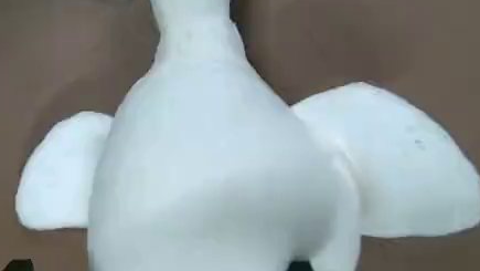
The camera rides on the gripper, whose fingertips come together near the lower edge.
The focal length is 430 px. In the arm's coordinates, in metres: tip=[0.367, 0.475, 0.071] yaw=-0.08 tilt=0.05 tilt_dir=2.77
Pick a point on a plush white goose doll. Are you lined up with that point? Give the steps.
Plush white goose doll: pixel (208, 179)
Going straight down, the gripper lands at: (163, 264)
Error right in the image ≈ 0.017 m
Error up in the image ≈ 0.035 m
Image right, in the arm's axes = (cos(yaw), sin(yaw)) = (cos(-0.08), sin(-0.08)) = (0.997, -0.080)
Image up, in the arm's axes = (-sin(yaw), cos(yaw)) = (0.080, 0.997)
Move = error right × image right + error up × image up = 0.017 × (0.997, -0.080) + 0.035 × (0.080, 0.997) = (0.020, 0.034) m
Goal = tip + move = (0.367, 0.475) + (0.020, 0.034) = (0.387, 0.509) m
Distance to move = √(0.020² + 0.034²) = 0.039 m
Lined up (within 0.02 m)? 0.039 ≥ 0.02, so no
